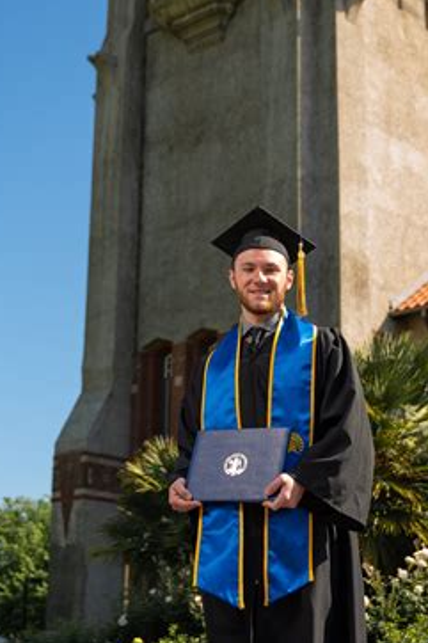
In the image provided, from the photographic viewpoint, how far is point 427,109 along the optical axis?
31.1 metres

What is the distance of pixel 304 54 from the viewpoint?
93.7 feet

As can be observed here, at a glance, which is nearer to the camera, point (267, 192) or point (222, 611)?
point (222, 611)

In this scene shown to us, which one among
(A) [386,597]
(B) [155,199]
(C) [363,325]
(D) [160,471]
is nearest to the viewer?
(A) [386,597]

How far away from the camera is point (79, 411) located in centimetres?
3138

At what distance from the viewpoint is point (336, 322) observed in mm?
26560

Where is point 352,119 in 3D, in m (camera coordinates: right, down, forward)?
(3.34, -4.86, 28.21)

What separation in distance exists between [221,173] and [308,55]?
3875 mm

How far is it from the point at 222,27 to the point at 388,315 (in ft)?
30.0

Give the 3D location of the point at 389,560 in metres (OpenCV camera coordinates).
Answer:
(2.40, 3.26, 16.05)

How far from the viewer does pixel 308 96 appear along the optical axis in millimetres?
28345

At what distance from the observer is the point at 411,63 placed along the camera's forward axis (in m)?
30.9

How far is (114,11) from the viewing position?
112 feet

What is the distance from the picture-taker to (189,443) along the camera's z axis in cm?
540

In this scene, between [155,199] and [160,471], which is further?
[155,199]

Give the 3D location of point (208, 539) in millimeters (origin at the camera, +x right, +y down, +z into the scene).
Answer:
(-22, 934, 5092)

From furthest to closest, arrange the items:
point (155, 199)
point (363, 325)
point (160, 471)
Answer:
point (155, 199) > point (363, 325) > point (160, 471)

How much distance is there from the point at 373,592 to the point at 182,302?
52.7 ft

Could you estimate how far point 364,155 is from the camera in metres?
28.4

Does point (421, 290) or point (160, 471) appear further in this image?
point (421, 290)

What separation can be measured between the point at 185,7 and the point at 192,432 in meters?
27.4

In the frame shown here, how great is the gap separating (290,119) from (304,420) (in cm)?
2367

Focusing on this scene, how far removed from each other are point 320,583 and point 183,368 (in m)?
25.1
